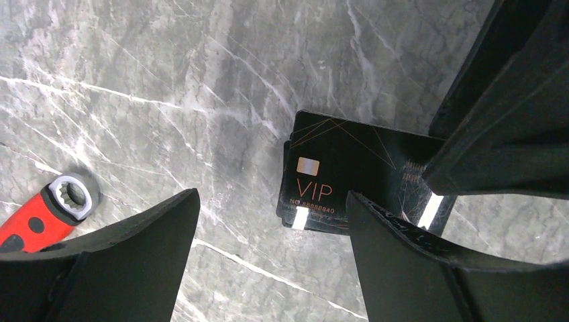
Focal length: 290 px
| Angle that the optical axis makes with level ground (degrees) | 69 |
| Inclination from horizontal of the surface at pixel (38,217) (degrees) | 2 |
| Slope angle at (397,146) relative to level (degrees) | 3 |
